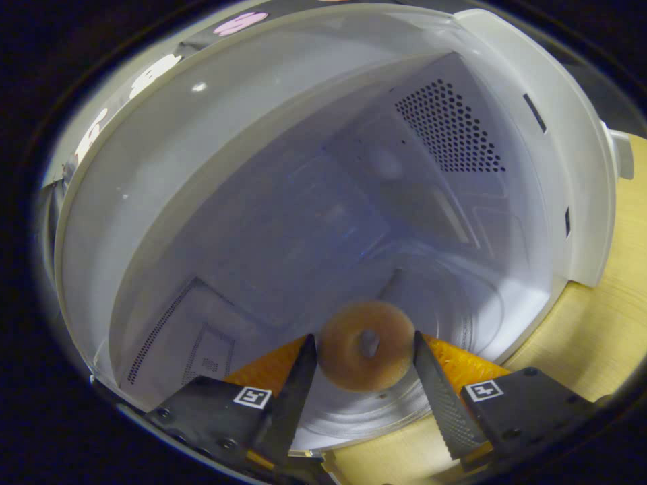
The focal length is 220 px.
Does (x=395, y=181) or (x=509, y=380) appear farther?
(x=395, y=181)

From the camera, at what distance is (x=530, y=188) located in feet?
0.20

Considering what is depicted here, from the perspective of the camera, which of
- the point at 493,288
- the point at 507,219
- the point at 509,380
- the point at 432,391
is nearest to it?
the point at 509,380

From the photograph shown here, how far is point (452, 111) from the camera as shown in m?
0.07

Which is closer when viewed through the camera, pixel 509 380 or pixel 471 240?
pixel 509 380

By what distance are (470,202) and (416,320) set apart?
131 millimetres

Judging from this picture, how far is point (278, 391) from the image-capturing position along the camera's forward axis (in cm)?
6.9

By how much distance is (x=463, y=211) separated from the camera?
0.414ft

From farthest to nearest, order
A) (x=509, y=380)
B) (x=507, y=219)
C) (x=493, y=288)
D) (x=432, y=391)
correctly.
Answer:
1. (x=493, y=288)
2. (x=507, y=219)
3. (x=432, y=391)
4. (x=509, y=380)

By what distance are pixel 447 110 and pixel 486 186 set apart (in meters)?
0.05

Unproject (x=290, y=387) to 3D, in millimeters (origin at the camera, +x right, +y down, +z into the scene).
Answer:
(-18, 72, 74)

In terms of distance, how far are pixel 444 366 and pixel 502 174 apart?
0.368 feet

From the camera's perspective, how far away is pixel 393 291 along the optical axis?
21.9 cm

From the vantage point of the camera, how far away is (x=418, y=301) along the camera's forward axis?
188 millimetres

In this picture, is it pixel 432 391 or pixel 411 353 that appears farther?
pixel 411 353

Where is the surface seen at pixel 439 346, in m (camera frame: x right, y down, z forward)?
(0.065, 0.069, 0.096)

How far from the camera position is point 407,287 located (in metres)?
0.21

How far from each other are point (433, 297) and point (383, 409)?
13.0 centimetres

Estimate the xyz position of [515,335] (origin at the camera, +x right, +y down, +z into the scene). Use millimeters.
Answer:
(131, 75, 89)

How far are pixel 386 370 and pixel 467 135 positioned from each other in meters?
0.15

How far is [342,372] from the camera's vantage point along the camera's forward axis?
4.16 inches

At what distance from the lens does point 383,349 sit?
10.9 cm

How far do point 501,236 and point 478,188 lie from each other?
0.146 ft
